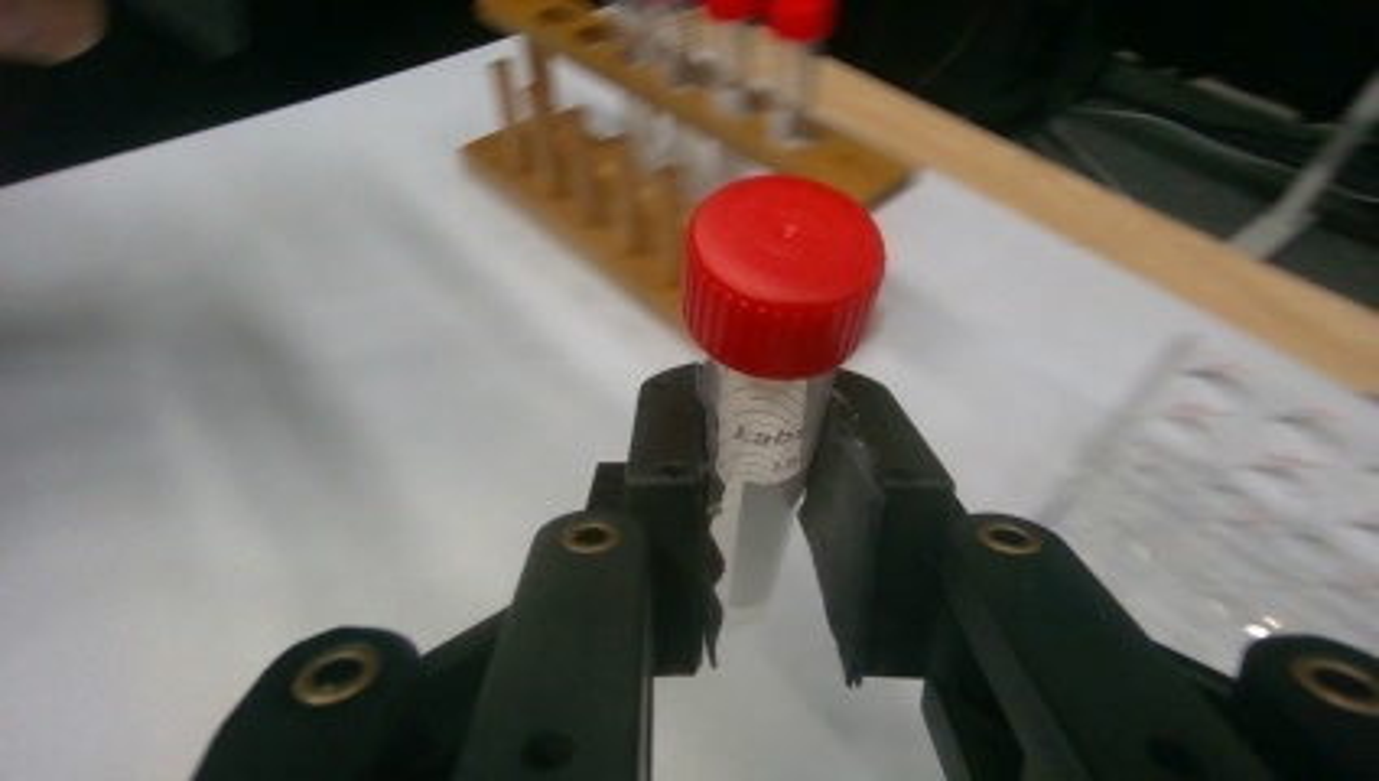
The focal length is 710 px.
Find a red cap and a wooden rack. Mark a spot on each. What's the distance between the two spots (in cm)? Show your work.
Red cap: pixel (782, 278), depth ≈ 5.7 cm
Wooden rack: pixel (684, 148), depth ≈ 31.3 cm
Difference in the image plane ≈ 9.8 cm
Depth difference = 31.3 - 5.7 = 25.6 cm
Straight-line distance = sqrt(difference in the image plane^2 + depth difference^2) = sqrt(9.8^2 + 25.6^2) = 27.4 cm
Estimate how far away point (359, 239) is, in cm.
36.2
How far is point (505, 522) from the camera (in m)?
0.26
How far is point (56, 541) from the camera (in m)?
0.24
